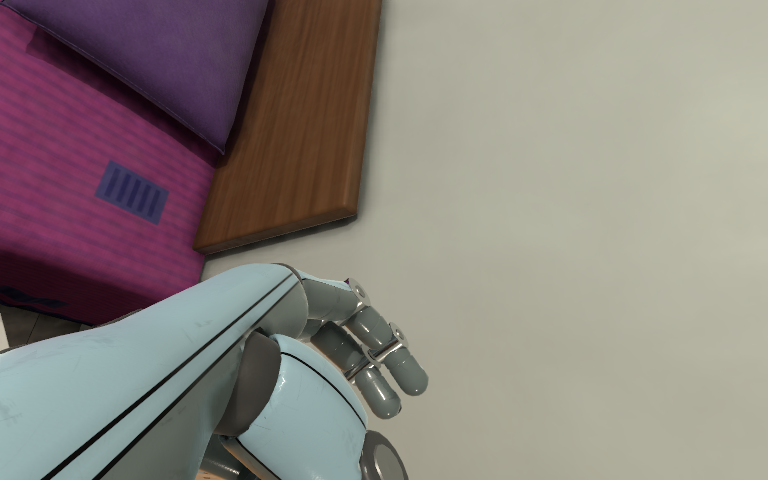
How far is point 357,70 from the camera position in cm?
86.1

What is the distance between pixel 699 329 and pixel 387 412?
0.367 m

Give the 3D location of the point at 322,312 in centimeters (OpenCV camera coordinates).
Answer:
(-2.5, 3.0, 17.7)

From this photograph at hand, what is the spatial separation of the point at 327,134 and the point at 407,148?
6.70 inches

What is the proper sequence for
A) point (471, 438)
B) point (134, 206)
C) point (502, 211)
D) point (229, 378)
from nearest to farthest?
point (229, 378) < point (471, 438) < point (502, 211) < point (134, 206)

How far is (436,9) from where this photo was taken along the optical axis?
0.879 metres

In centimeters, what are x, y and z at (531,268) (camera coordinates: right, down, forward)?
(18.4, 3.6, 54.0)

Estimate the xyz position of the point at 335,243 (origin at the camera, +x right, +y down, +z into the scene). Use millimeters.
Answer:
(-85, 6, 757)

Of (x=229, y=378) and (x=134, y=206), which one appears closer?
(x=229, y=378)

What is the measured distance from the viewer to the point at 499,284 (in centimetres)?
55.5

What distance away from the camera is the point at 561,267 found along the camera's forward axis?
520 millimetres

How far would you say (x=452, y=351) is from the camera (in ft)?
1.812

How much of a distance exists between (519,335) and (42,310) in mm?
1093

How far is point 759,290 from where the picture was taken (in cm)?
40.7

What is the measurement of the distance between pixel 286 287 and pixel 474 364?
44.0 cm

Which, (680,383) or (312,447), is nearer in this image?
(312,447)

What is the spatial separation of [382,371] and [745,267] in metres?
0.425

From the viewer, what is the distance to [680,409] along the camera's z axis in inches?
15.86

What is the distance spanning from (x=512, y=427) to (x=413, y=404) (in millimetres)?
129

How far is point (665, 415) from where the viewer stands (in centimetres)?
40.7

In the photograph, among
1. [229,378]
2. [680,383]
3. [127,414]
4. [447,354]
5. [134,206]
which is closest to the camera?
[127,414]

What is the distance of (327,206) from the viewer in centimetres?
73.7

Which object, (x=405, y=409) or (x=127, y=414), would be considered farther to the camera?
(x=405, y=409)
